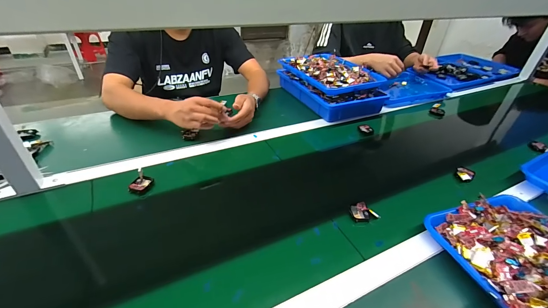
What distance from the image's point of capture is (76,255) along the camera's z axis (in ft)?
2.103

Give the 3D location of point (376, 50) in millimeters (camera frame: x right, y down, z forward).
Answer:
(513, -519, 1310)

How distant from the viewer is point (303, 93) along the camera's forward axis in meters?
0.896

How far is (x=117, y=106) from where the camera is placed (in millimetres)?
750

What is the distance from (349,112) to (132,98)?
2.080ft

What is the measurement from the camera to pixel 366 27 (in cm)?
124.1

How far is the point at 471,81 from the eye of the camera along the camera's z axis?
3.800 feet

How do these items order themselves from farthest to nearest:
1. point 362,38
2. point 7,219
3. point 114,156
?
point 362,38, point 114,156, point 7,219

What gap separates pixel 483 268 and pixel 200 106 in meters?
0.624

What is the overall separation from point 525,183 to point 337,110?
0.471 meters

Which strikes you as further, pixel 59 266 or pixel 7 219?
pixel 59 266

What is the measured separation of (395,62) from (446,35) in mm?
1419

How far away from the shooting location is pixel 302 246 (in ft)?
1.479

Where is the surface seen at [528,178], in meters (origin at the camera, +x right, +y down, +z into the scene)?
(0.569, 0.056, 0.587)

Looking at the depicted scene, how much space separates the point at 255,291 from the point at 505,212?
44.6 centimetres

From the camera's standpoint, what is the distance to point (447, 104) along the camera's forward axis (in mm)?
1722

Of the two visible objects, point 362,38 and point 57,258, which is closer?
point 57,258

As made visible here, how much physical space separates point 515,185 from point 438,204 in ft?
0.573

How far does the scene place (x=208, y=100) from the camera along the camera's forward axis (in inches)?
25.63

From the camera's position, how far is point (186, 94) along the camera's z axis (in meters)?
1.005

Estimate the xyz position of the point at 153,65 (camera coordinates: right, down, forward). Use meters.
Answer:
(-0.412, -0.302, 0.897)

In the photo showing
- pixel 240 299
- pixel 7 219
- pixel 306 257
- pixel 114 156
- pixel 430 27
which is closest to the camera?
pixel 240 299

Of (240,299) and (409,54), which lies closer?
(240,299)
